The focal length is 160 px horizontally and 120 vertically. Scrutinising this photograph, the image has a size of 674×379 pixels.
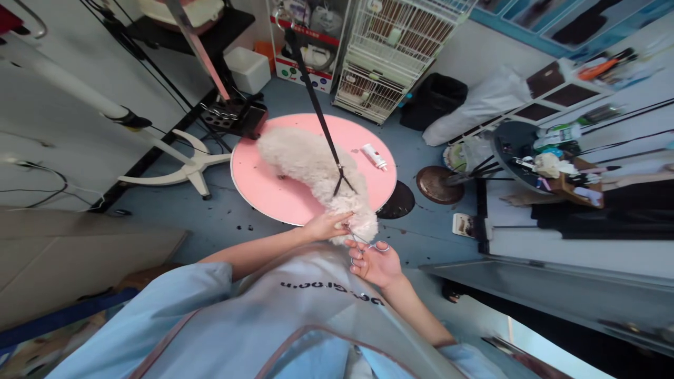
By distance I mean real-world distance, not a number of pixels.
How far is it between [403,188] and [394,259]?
0.831 m

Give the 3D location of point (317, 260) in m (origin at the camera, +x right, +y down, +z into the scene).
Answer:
(-0.032, 0.198, 0.362)

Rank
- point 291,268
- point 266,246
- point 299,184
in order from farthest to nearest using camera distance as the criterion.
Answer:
point 299,184 > point 266,246 > point 291,268

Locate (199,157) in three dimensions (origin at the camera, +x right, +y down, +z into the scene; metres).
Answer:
(-1.089, -0.379, 1.347)

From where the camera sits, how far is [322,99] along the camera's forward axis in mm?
1972

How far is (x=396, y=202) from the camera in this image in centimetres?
100.5

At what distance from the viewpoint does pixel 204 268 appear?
0.883ft

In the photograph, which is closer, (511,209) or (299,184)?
(299,184)

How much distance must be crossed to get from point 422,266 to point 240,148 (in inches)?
76.17

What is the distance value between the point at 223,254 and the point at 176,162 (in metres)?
1.493

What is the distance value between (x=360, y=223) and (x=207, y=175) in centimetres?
162.9

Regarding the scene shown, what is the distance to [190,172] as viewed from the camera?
1.303 metres

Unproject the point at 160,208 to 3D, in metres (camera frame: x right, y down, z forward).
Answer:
(-1.405, 0.175, 1.346)

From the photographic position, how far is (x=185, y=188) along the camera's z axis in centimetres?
140.3

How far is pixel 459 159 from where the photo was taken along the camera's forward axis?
1902 mm

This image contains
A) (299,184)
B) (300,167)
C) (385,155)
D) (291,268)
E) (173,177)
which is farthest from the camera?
(173,177)

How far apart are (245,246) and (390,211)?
82.7 cm

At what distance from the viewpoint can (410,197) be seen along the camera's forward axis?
1035 millimetres

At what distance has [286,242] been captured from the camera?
1.223 ft

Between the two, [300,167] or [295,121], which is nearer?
[300,167]

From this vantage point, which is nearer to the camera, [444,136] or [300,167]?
[300,167]

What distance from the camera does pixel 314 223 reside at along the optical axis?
410 mm

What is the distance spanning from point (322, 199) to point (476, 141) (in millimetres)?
2291
